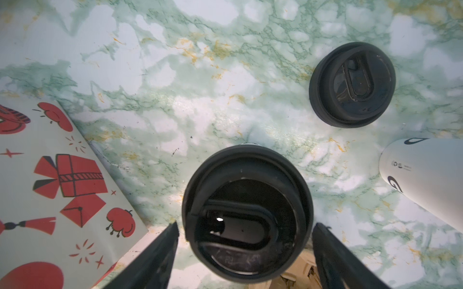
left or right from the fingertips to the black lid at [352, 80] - Right.
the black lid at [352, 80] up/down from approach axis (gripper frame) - Up: 6 cm.
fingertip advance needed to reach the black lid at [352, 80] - 12 cm.
